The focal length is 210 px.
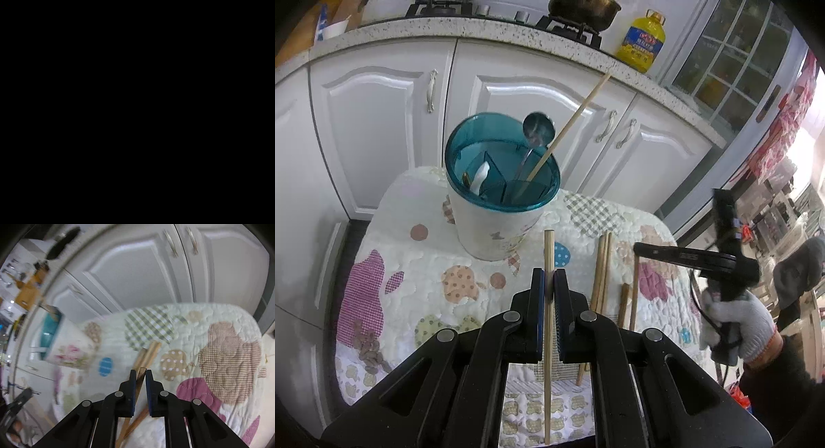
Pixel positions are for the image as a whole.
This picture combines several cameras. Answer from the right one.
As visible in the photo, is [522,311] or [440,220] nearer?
[522,311]

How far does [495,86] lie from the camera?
38.6 centimetres

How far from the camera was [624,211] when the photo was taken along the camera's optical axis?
0.428 m

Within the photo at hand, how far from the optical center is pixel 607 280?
30.5 centimetres

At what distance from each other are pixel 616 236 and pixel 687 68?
41.63 inches

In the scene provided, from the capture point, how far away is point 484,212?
0.175 metres

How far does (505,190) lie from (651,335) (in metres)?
0.195

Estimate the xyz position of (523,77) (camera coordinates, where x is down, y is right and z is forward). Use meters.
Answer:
(-0.322, -0.051, 0.378)

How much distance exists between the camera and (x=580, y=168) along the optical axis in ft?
2.067

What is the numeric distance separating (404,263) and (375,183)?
0.513 metres

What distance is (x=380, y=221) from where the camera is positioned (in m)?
0.235

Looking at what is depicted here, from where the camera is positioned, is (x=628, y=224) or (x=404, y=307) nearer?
(x=404, y=307)

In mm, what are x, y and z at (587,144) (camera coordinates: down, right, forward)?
(-228, 115, 559)

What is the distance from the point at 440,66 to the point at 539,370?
55.3 cm

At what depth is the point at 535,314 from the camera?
0.082 m

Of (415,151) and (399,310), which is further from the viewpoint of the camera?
(415,151)

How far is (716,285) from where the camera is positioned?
18.1 cm

